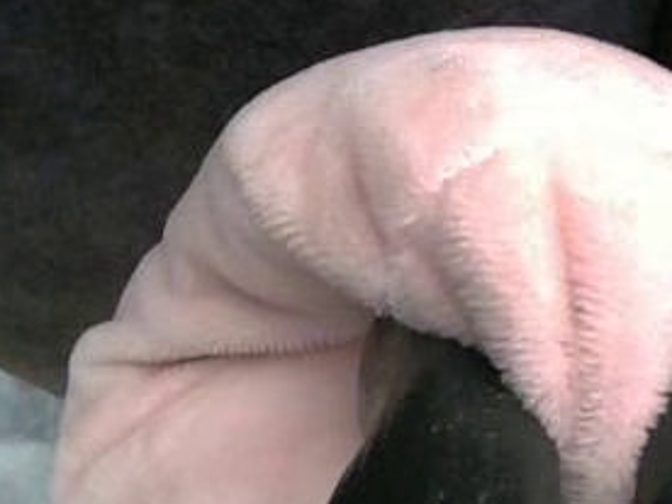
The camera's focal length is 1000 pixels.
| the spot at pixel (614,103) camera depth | 7.3 cm |
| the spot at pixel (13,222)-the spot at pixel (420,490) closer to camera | the spot at pixel (420,490) |
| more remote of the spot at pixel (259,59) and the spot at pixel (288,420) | the spot at pixel (259,59) |
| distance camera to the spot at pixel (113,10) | 16.7 cm |
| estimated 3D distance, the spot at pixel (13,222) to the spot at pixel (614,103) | 18.2 cm |
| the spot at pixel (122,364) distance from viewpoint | 13.2 cm |
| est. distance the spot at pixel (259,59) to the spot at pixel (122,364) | 6.5 cm |
